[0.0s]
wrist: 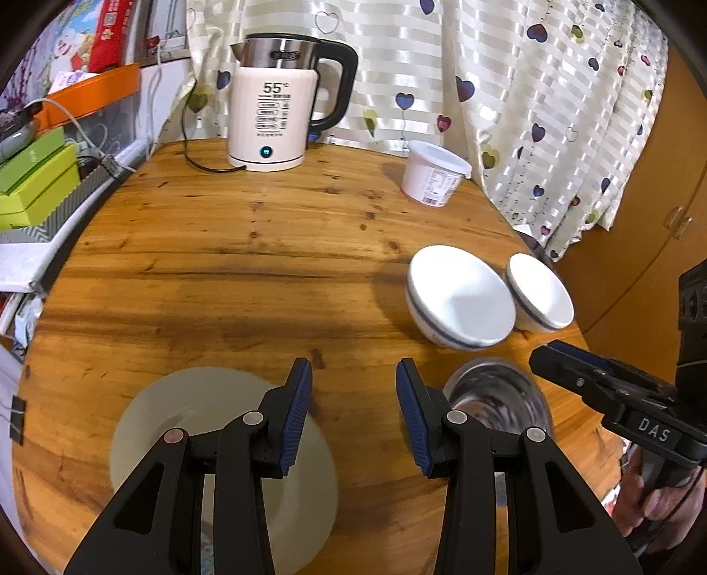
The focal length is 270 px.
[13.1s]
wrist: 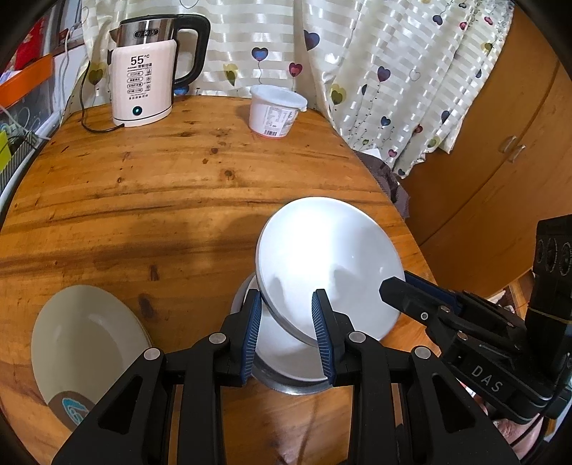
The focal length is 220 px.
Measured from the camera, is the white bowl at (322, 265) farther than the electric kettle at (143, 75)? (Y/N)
N.
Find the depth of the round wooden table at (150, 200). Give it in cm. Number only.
25.0
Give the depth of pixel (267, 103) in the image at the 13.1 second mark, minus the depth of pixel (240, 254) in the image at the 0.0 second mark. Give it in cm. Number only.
7.6
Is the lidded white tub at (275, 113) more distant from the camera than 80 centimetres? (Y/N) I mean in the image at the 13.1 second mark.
N.
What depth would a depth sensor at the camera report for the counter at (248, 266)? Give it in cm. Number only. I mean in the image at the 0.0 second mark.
26.7
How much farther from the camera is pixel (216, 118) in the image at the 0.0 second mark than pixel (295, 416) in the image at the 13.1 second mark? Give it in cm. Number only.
29.1
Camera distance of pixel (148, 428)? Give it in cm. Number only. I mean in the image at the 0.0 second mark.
12.6
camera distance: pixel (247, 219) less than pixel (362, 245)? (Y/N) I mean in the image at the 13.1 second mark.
N.
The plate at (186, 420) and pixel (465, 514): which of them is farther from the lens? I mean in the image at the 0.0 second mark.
plate at (186, 420)
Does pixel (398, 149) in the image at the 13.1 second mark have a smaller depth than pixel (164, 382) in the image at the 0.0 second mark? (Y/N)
N.
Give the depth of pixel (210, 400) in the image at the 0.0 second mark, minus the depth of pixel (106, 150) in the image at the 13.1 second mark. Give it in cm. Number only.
-12.0
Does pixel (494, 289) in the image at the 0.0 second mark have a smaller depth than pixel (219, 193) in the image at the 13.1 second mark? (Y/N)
Y.
